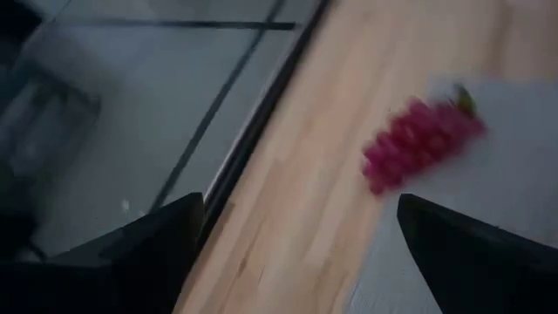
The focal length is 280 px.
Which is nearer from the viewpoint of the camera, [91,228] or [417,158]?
[417,158]

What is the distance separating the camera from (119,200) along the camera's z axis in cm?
176.1

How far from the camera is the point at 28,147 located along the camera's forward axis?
235.5 cm

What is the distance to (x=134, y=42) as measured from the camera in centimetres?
274.8

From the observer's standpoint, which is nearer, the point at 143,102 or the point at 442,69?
the point at 442,69

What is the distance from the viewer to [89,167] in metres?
2.043

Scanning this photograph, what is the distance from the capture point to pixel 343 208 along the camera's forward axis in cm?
32.5

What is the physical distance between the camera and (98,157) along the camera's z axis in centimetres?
206.2

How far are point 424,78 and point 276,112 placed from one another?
0.678ft

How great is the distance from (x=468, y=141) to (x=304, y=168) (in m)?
0.188

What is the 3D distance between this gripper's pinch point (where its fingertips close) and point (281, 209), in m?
0.249

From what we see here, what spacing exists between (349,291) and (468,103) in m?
0.225

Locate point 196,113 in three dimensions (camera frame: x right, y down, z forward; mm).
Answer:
(-564, -309, 1881)

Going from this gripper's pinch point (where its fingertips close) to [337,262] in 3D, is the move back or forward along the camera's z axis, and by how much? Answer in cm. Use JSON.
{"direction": "forward", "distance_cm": 19.1}

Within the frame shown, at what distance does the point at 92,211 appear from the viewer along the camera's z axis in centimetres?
180.0

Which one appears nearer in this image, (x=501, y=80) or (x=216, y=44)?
(x=501, y=80)

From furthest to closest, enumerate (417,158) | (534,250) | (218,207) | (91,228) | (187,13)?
(187,13)
(91,228)
(218,207)
(417,158)
(534,250)

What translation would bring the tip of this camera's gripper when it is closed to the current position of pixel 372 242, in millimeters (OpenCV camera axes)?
(86, 67, 188)

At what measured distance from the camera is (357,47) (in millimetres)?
431

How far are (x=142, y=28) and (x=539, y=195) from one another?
335.2 centimetres

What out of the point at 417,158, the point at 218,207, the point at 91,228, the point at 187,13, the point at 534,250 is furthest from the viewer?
the point at 187,13

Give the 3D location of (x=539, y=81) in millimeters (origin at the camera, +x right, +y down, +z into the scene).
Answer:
(285, -87, 309)

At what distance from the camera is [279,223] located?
0.346m

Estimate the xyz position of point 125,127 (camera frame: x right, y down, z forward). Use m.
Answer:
(-1.179, -0.245, 2.120)

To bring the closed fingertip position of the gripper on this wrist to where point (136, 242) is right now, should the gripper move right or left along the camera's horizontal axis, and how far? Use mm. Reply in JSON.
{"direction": "left", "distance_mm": 44}

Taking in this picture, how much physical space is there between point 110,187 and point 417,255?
2116 millimetres

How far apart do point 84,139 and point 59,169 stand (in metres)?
0.290
